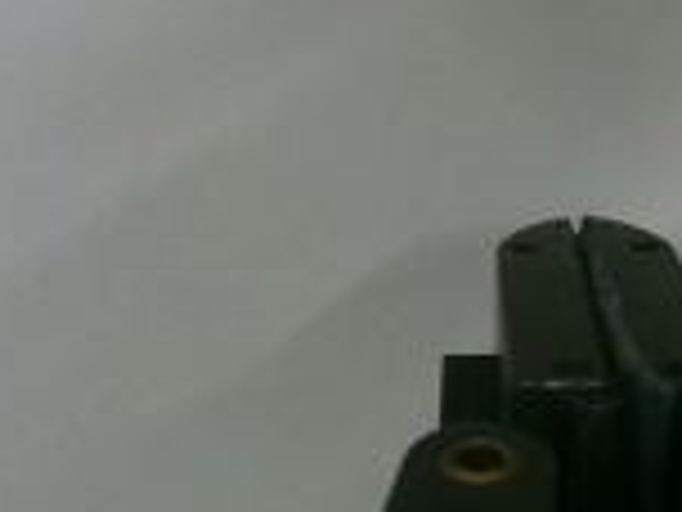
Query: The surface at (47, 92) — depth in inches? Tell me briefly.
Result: Maybe 5.7 in.
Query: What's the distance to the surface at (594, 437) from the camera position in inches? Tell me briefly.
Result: Somewhere near 3.0 in.
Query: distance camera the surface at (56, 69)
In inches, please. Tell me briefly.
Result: Looks like 5.7 in.
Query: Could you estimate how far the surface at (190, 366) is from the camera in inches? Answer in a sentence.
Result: It's 5.0 in away.
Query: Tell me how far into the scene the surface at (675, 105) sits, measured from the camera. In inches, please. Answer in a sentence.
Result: Its depth is about 5.0 in.
